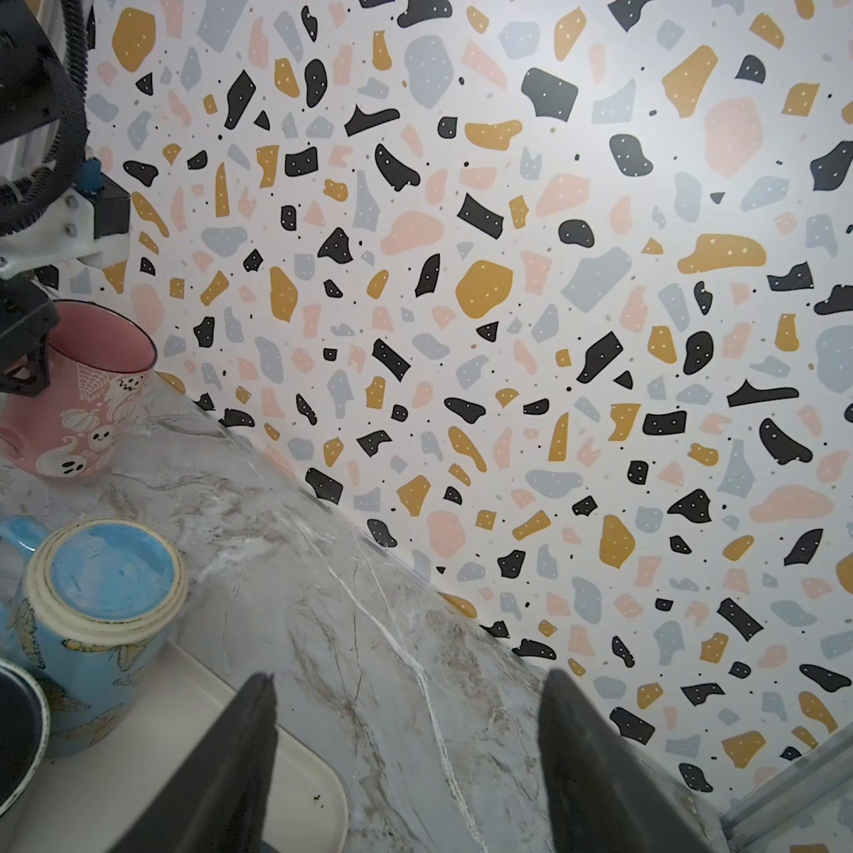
**Question:** If a conveyor moved the blue mug located at (x=98, y=635) sideways until it reached the gripper, would it carry the blue mug located at (x=98, y=635) left or right in the camera image? Format: JSON
**Answer:** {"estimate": "right"}

**Question:** If you covered the right half of this photo with your hand, would most of the pink mug located at (x=84, y=420) still be visible? Format: JSON
**Answer:** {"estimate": "yes"}

**Question:** If the image is revealed gradually from the bottom up, which of the pink mug located at (x=84, y=420) or the blue mug located at (x=98, y=635) appears last? Format: JSON
**Answer:** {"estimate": "the pink mug"}

**Question:** To centre the pink mug located at (x=84, y=420) by trimming the frame, which side should I trim, right or left? Format: JSON
**Answer:** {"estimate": "right"}

